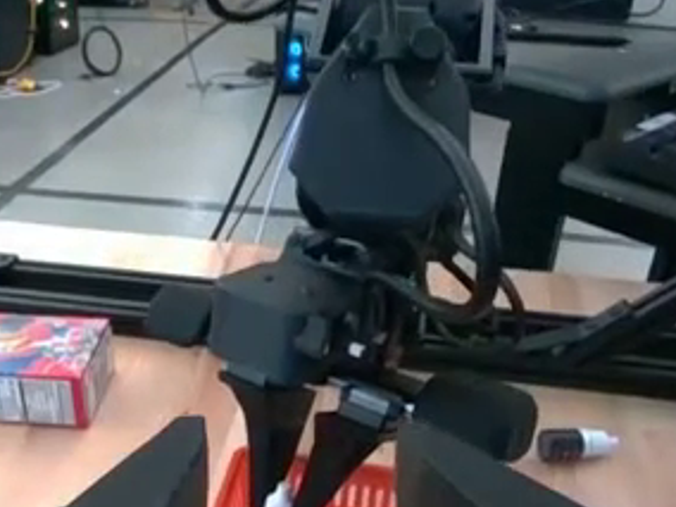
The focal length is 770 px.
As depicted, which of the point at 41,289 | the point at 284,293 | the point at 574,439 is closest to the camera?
the point at 284,293

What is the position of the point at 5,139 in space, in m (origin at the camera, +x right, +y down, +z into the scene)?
(-1.573, -0.543, 3.525)

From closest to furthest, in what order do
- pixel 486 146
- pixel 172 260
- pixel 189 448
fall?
pixel 189 448 < pixel 172 260 < pixel 486 146

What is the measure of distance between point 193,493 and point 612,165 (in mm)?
755

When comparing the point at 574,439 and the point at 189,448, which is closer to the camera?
the point at 189,448

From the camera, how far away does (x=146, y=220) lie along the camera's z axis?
281.3 centimetres

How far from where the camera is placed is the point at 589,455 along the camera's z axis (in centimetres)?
50.4

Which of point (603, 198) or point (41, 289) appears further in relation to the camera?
point (603, 198)

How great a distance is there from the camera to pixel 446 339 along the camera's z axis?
59.0cm

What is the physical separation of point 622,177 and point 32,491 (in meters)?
0.603

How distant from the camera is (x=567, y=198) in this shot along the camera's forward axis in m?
0.816

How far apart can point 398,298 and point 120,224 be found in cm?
256.0

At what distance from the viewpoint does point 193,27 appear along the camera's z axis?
555.6 cm

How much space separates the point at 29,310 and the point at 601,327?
0.428 meters

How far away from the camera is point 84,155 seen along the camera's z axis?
3379mm

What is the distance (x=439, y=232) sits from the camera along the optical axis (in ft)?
1.007

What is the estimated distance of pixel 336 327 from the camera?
30.4 cm

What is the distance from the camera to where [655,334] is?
21.79 inches

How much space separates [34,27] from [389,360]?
4.951 metres

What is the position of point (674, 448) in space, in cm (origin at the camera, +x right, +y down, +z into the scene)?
(21.5, 12.7, 52.0)

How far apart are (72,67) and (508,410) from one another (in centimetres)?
485.3

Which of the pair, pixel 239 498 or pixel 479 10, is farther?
pixel 239 498

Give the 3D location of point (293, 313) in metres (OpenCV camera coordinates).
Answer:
(-0.018, 0.023, 0.297)
